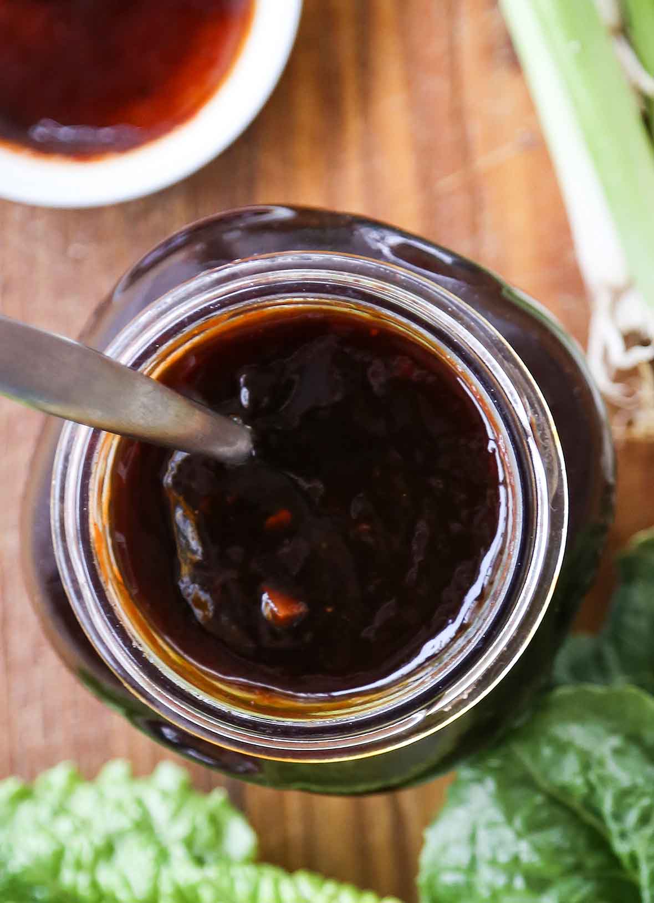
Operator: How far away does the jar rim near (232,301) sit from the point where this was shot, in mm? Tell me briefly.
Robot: The depth is 215 millimetres.
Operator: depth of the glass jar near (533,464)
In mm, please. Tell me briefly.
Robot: Estimated at 211 millimetres.
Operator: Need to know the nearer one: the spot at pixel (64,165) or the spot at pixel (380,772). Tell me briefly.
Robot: The spot at pixel (380,772) is in front.
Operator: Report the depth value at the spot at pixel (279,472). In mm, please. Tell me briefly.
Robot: Estimated at 216 millimetres.
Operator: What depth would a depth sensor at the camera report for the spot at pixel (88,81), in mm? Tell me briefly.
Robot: Close to 268 millimetres.
